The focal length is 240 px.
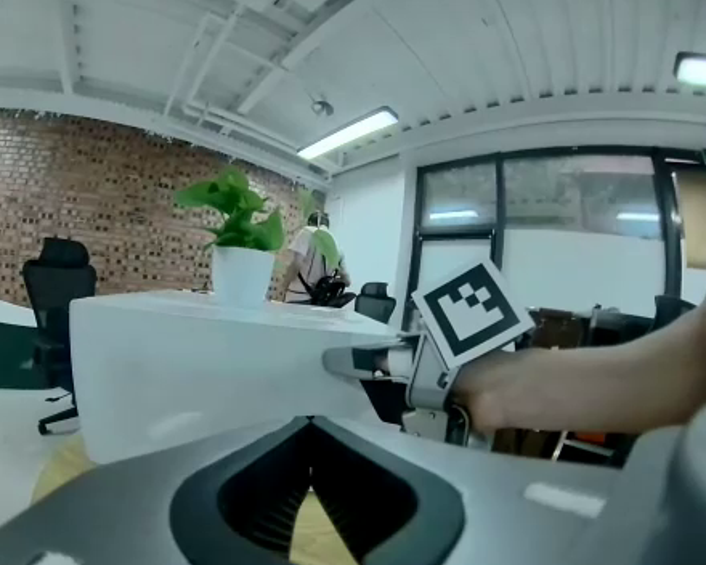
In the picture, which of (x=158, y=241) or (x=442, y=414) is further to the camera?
(x=158, y=241)

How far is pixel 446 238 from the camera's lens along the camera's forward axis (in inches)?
105.57

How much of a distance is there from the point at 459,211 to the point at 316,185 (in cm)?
196.1

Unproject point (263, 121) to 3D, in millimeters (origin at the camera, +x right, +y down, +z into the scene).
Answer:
(-986, -1933, 2492)

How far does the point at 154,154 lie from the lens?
1.870 m

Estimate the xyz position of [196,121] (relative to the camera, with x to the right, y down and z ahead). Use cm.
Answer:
(-165.0, -183.9, 210.8)

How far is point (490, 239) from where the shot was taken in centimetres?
238.3

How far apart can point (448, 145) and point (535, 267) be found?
1.543m

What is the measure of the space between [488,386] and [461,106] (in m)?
2.883

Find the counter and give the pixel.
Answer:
[193,353]

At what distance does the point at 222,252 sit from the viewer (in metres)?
0.311

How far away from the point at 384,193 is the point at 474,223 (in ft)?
3.630

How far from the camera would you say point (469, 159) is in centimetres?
253.0

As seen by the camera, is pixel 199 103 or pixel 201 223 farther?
pixel 201 223

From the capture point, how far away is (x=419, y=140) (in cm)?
255.5

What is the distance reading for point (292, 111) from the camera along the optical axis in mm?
2358

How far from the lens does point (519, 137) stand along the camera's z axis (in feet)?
6.734

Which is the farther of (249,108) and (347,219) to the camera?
(347,219)
